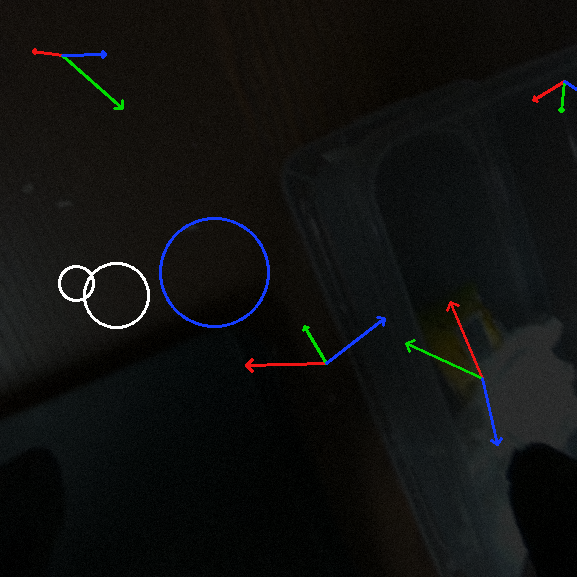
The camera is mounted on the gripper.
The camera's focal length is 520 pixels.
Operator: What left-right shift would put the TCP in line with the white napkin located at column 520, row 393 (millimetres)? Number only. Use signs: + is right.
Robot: +143
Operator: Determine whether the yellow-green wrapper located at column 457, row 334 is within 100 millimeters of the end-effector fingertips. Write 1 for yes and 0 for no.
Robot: 0
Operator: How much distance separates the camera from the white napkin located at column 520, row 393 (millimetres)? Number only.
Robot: 312
